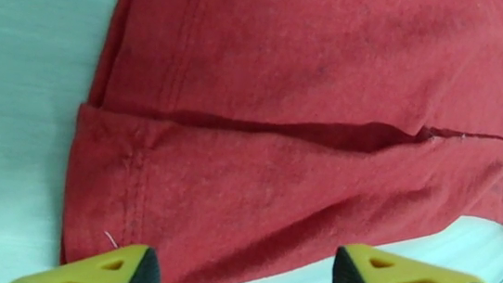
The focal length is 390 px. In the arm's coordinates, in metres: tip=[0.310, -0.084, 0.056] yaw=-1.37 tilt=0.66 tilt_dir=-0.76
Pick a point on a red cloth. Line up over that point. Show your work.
Red cloth: pixel (332, 68)
Spot straight below the gripper: (162, 208)
Gap right in the image: about 0.078 m
Gap up in the image: about 0.046 m
Image right, in the arm's axes = (cos(yaw), sin(yaw)) = (cos(-1.37), sin(-1.37)) = (0.199, -0.980)
Image up, in the arm's axes = (-sin(yaw), cos(yaw)) = (0.980, 0.199)
Move = gap right * image right + gap up * image up = 0.078 * (0.199, -0.980) + 0.046 * (0.980, 0.199) = (0.061, -0.067) m
Goal = tip + move = (0.310, -0.084) + (0.061, -0.067) = (0.371, -0.151) m
Distance to move = sqrt(0.061^2 + (-0.067)^2) = 0.091 m
Lined up before moving (within 0.02 m)? 0.091 >= 0.02, so no
